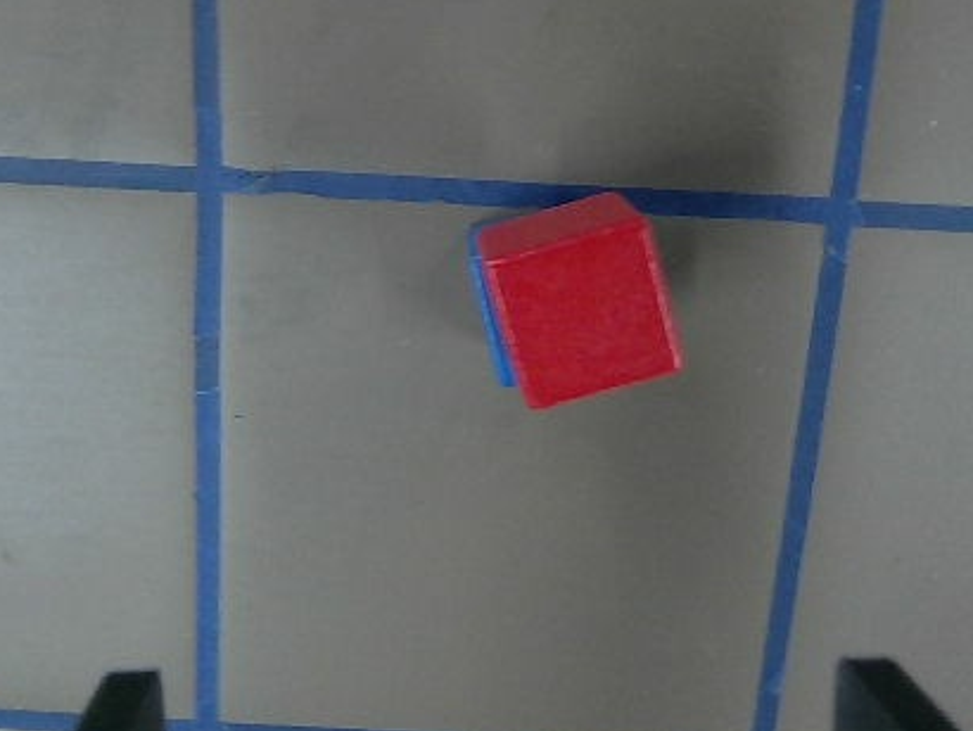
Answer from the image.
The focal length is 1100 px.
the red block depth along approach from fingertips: 170mm
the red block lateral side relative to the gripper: right
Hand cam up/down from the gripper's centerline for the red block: up
